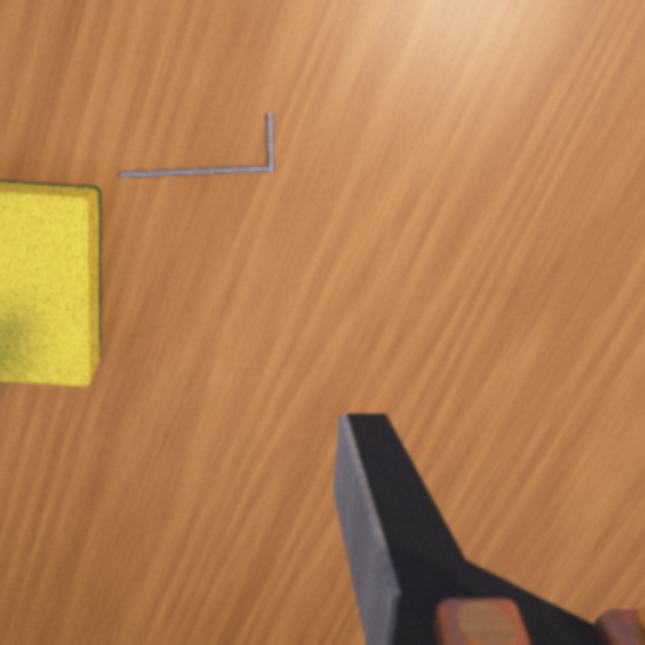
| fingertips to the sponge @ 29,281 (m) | 0.225 |
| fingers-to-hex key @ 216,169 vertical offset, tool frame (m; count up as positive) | +0.001 |
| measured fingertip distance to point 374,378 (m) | 0.276 |
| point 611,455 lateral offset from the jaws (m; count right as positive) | +0.226 |
